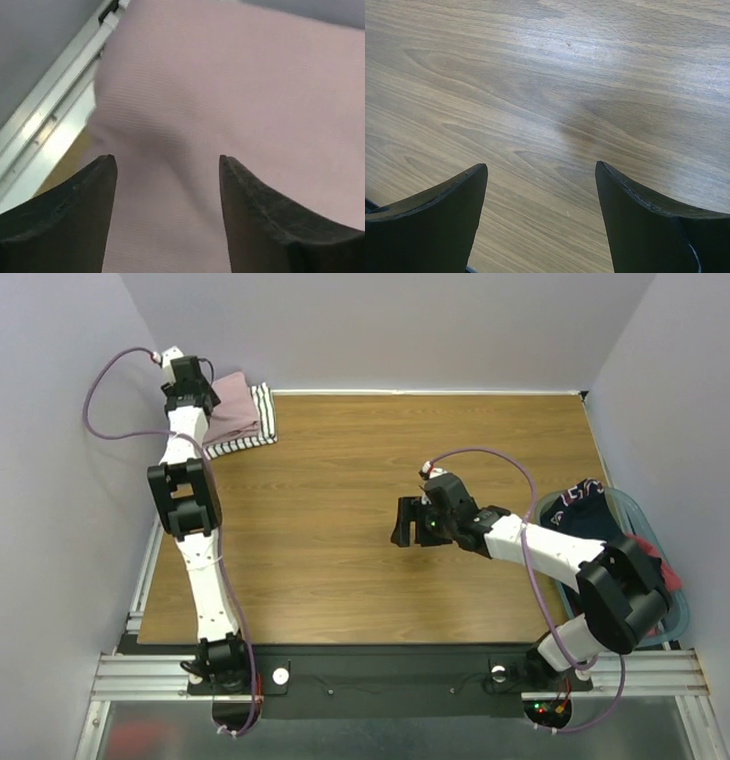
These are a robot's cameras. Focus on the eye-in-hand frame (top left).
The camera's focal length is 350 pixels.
1. What distance along the pointing axis separates the jaws from the metal rail near x=42, y=129?
Approximately 69 mm.
2. Need the left-right offset of the metal rail near x=42, y=129 wrt the fingertips.
Just about 88 mm to the left.
